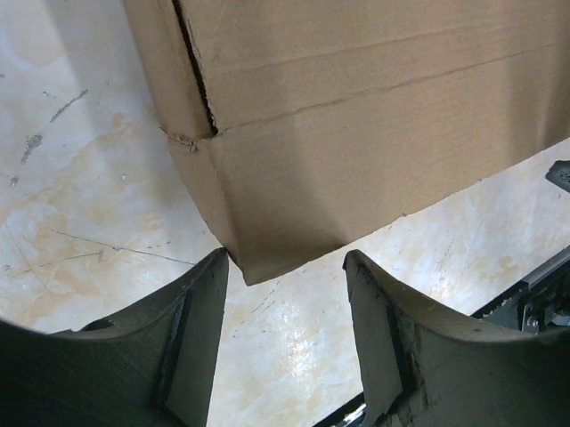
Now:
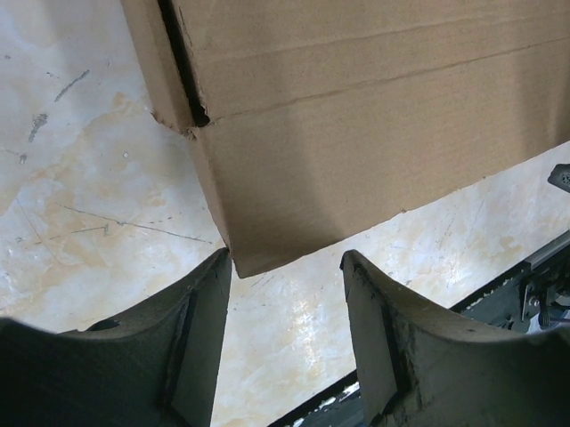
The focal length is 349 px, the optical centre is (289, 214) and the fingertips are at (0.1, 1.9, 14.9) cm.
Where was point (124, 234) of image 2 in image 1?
[119, 260]
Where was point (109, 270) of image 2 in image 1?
[103, 299]
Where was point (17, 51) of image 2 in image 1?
[12, 70]
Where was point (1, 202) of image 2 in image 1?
out of view
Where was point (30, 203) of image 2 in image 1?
[20, 228]
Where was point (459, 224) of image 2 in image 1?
[459, 245]
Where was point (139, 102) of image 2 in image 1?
[140, 122]
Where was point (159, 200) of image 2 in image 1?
[158, 224]
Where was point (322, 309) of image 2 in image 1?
[324, 334]
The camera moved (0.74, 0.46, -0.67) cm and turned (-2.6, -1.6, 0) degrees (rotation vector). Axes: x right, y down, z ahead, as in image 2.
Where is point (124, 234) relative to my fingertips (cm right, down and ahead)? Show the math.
Same point in image 1: (119, 260)
Lens distortion: small
Without the rotation = (119, 260) rotated by (2.6, 1.6, 0) degrees = (132, 243)
Parallax in y = 243 − 234 = 9 px, too small to triangulate
Estimated depth ≈ 18.2 cm
Right of the camera = (x − centre x) × depth / focal length = (124 − 289) × 18.2 / 349 = -8.6 cm
Down from the camera = (y − centre y) × depth / focal length = (234 − 214) × 18.2 / 349 = 1.0 cm
From the fingertips = (right, down, depth) − fingertips = (-8.6, 1.0, 18.2) − (0.1, 1.9, 14.9) = (-8.7, -0.9, 3.3) cm
Between the fingers? no
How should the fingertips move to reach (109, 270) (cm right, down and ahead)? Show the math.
Same point in image 1: (103, 299)
Lens distortion: small
Without the rotation = (103, 299) rotated by (2.6, 1.6, 0) degrees = (117, 281)
Parallax in y = 281 − 270 = 11 px
Pixels from centre = 281 − 214 = 67 px
Depth = (focal length × move down − pixels from centre × move ahead) / parallax = (349 × 0.46 − 67 × (-0.67)) / 11 = (160.54 − (-44.89)) / 11 = 205.43 / 11 = 18.7 cm
Right of the camera = (x − centre x) × depth / focal length = (109 − 289) × 18.7 / 349 = -9.6 cm
Down from the camera = (y − centre y) × depth / focal length = (270 − 214) × 18.7 / 349 = 3.0 cm
From the fingertips = (right, down, depth) − fingertips = (-9.6, 3.0, 18.7) − (0.1, 1.9, 14.9) = (-9.7, 1.1, 3.8) cm
Between the fingers? no
